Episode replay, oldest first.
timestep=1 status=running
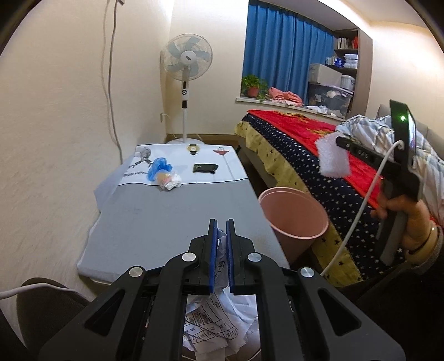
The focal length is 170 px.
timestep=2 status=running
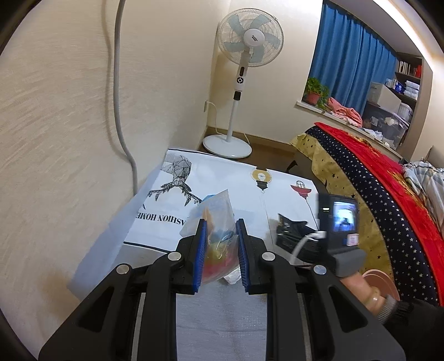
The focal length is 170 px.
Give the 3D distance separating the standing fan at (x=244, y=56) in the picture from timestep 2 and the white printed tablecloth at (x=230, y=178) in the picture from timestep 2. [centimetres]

92.9

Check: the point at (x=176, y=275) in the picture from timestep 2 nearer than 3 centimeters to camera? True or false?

false

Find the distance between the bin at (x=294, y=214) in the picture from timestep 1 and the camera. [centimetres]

61.9

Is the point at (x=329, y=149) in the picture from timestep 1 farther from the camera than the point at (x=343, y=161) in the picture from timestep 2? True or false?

false

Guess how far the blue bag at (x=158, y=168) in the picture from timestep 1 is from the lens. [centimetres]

59.3

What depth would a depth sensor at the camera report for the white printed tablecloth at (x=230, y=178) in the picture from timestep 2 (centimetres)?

46.4

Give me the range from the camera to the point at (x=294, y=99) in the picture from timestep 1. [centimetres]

178.6

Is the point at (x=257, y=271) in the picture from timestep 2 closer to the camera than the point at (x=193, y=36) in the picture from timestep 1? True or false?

true

